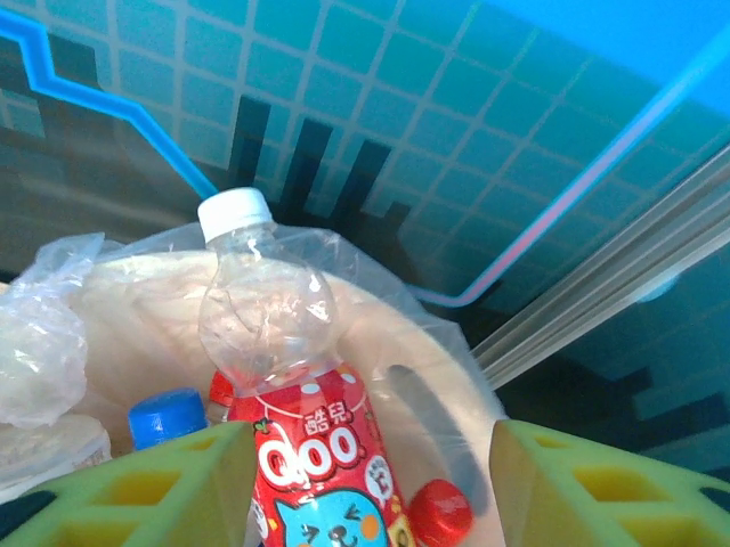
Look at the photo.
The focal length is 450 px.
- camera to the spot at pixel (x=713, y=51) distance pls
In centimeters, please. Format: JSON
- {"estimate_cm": 24.4}
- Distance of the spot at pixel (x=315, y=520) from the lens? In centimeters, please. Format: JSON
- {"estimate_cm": 16.4}
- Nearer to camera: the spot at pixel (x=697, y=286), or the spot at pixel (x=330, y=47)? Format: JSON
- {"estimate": "spot at pixel (x=330, y=47)"}
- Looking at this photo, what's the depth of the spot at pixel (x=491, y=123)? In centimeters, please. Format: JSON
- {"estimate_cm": 29.0}
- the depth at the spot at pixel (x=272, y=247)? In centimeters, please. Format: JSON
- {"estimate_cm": 20.5}
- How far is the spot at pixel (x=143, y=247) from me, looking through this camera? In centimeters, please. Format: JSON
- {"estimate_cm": 19.6}
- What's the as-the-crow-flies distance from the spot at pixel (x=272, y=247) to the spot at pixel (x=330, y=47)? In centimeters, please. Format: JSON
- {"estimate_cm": 13.4}
